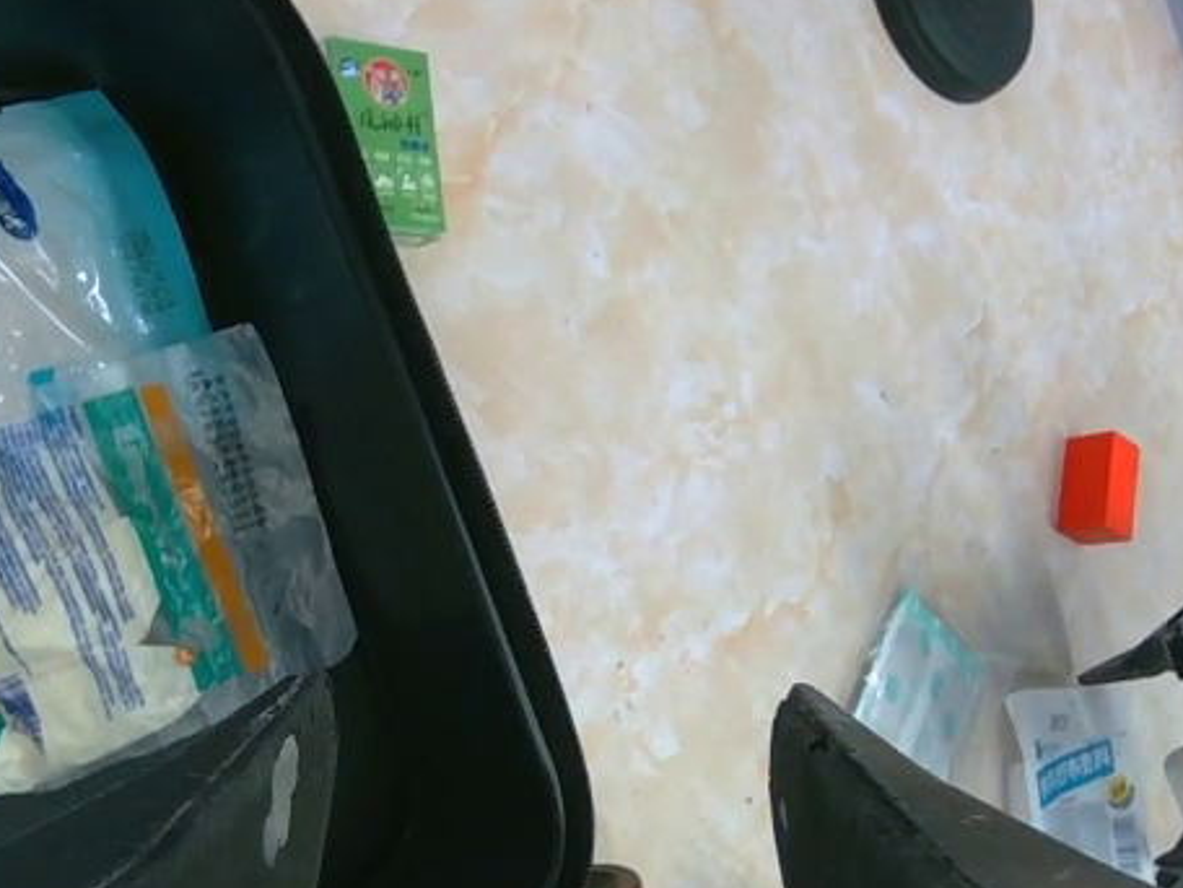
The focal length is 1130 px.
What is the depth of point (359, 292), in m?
0.260
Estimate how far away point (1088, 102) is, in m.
0.606
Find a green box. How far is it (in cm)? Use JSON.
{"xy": [382, 74], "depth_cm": 33.9}
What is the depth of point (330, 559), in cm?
31.4
